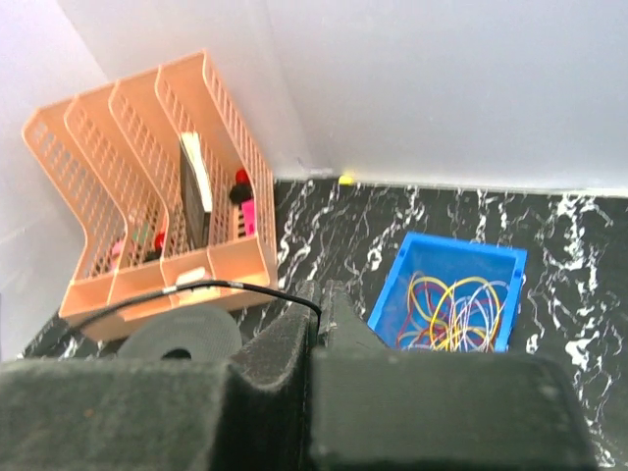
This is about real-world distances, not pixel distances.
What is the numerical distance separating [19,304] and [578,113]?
99.4 centimetres

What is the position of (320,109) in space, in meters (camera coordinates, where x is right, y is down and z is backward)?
(0.013, -0.230, -0.779)

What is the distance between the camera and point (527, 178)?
0.70 meters

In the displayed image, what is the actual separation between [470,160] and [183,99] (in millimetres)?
506

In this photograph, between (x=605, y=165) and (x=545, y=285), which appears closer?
(x=545, y=285)

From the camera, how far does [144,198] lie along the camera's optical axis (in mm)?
866

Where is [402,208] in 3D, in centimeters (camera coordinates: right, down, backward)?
(16.0, -4.8, -75.5)

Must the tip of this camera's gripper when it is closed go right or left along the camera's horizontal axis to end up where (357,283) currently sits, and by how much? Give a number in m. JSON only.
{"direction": "right", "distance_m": 0.067}

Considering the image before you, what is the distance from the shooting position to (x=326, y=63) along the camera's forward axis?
0.71 meters

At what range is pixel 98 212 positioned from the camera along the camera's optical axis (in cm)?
83.1

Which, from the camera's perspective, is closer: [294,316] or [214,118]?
[294,316]

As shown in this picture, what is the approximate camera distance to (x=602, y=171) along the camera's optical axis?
64.7cm

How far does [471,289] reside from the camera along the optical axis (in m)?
0.54

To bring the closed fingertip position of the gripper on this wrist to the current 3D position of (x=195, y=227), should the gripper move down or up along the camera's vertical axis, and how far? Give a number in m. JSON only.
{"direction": "up", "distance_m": 0.032}

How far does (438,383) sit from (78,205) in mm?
864

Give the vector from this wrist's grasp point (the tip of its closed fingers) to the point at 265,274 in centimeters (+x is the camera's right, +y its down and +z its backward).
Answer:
(-8.4, 4.7, -58.1)

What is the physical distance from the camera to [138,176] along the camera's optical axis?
2.818ft

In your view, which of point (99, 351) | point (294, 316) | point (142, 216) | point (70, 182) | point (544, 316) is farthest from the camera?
point (142, 216)

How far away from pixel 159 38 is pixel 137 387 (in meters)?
0.89

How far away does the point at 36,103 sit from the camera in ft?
2.60

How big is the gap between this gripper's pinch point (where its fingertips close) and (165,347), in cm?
51.9

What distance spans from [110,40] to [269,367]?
0.94 meters

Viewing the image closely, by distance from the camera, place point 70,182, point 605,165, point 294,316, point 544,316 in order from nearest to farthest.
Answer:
point 294,316 < point 544,316 < point 605,165 < point 70,182

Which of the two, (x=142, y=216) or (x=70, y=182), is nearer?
(x=70, y=182)

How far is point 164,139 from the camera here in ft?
2.63

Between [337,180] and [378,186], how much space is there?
92mm

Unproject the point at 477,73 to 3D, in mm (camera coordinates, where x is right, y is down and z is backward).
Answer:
(244, -242, -617)
